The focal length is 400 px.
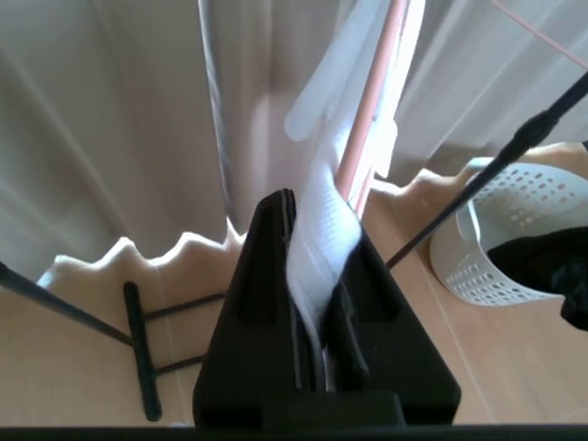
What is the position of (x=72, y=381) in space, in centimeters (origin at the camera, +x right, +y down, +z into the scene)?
(-62.2, 45.4, 107.6)

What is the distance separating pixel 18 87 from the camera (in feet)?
1.745

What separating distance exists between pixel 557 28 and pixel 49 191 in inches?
41.49

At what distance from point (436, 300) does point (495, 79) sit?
26.68 inches

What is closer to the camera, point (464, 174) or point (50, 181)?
point (50, 181)

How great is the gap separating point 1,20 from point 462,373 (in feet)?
4.284

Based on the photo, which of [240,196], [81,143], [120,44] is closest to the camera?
[120,44]

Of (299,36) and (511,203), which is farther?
(511,203)

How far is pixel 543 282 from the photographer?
1019 mm

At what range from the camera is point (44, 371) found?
1081 millimetres

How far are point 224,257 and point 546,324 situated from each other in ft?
3.364

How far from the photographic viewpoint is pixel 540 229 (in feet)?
4.150

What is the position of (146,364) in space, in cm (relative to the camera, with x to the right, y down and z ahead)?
(-41.6, 40.5, 109.1)

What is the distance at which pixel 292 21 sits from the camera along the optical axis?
22.67 inches

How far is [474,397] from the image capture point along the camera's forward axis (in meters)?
1.154

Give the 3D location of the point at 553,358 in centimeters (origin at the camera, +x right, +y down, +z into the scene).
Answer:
(77.3, 41.3, 122.3)

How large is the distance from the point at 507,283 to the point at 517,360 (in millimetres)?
342

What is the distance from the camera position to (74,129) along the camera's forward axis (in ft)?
2.089

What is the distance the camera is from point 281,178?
1.042 metres

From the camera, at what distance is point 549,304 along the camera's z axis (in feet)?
4.261

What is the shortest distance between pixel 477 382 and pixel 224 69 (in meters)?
1.103

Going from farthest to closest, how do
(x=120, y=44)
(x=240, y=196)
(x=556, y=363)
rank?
(x=556, y=363) → (x=240, y=196) → (x=120, y=44)

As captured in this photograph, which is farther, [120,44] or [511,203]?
[511,203]
